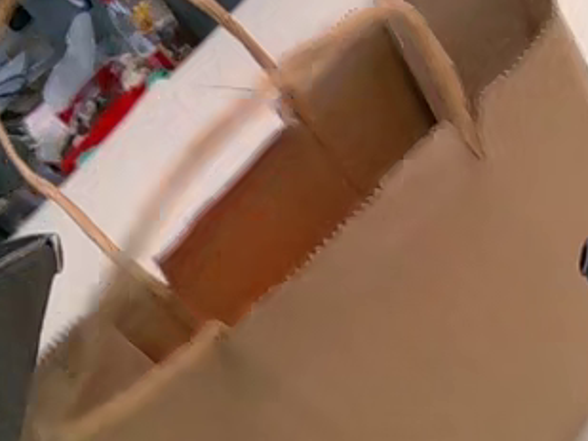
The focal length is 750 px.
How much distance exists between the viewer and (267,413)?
183mm

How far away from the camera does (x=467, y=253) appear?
0.201m

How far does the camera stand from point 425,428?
0.213 meters

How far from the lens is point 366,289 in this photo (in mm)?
188

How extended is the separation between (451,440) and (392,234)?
0.072 m

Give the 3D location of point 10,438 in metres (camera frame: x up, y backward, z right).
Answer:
(-0.024, -0.084, -0.032)

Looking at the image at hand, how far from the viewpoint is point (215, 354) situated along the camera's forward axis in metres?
0.172

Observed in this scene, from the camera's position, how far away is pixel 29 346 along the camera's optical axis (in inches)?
3.56

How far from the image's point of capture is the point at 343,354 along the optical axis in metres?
0.190

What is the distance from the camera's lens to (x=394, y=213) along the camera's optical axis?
186 mm

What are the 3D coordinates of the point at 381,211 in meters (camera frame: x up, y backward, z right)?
(0.002, -0.184, 0.021)

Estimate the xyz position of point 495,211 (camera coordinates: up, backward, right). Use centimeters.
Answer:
(0.2, -20.2, 5.4)

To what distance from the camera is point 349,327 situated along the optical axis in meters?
0.188
